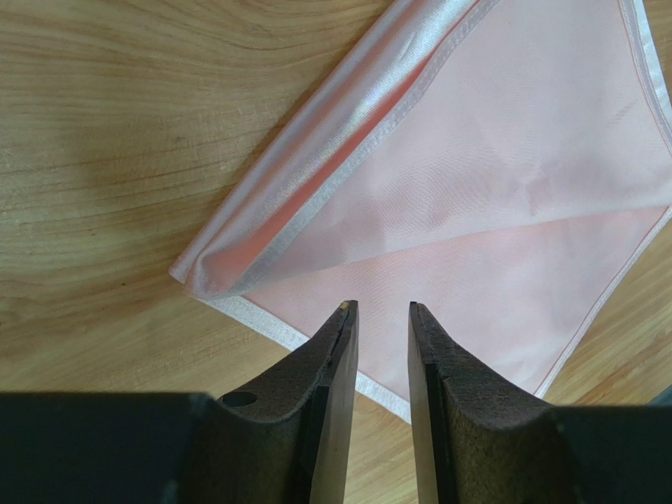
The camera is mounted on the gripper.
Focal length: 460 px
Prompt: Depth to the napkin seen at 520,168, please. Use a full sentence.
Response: From the look of it, the napkin seen at 520,168 is 22.4 cm from the camera.

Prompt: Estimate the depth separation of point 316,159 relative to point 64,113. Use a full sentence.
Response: The distance from the camera to point 316,159 minus the distance to point 64,113 comes out to 3.7 cm.

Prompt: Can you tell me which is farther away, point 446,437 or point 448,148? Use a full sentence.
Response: From the camera's viewpoint, the farther of point 446,437 and point 448,148 is point 448,148.

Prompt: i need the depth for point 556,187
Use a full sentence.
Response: From the viewpoint of this photo, point 556,187 is 24.1 cm away.

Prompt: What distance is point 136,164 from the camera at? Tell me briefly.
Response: Measured from the camera, point 136,164 is 14.9 cm away.

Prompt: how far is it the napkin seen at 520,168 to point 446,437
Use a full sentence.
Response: The estimated distance from point 446,437 to the napkin seen at 520,168 is 19.5 cm.

